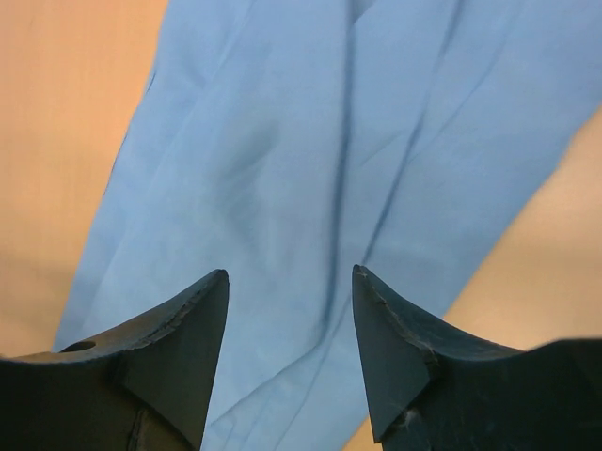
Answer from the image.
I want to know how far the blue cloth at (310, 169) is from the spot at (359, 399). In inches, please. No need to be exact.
Looks like 6 inches.

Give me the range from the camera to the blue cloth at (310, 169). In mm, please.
Approximately 241 millimetres.

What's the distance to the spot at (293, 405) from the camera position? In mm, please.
Depth: 274 millimetres.

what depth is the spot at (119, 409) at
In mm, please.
It's about 62 millimetres away.

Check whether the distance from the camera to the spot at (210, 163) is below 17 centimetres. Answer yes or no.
no

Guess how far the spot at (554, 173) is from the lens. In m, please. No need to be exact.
0.21 metres from the camera.

